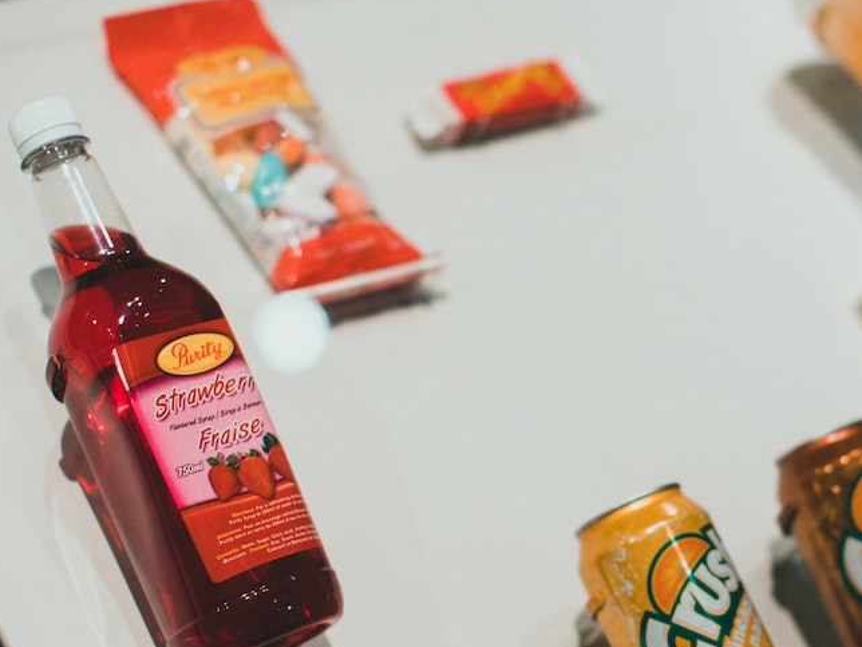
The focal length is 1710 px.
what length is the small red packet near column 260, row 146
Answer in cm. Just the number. 17.7
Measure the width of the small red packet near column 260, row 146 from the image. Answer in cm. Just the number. 6.9
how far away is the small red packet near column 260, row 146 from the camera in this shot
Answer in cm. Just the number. 84.4
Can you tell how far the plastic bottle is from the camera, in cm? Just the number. 69.7
